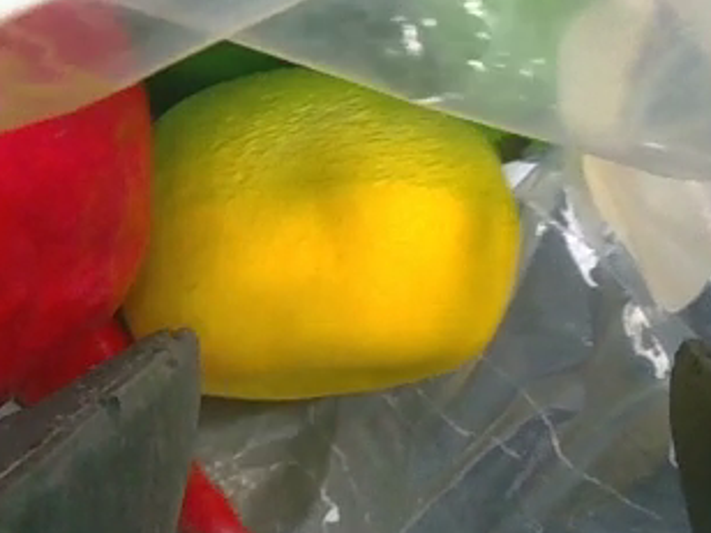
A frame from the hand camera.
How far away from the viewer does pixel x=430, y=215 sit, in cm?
15.4 centimetres.
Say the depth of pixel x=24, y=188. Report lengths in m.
0.125 metres.
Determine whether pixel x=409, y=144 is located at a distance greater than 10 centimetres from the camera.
Yes.
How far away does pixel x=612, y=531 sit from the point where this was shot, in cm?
25.6 centimetres.
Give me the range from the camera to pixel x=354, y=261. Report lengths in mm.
153 millimetres.
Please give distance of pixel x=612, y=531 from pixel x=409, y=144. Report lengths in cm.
14.6 centimetres.
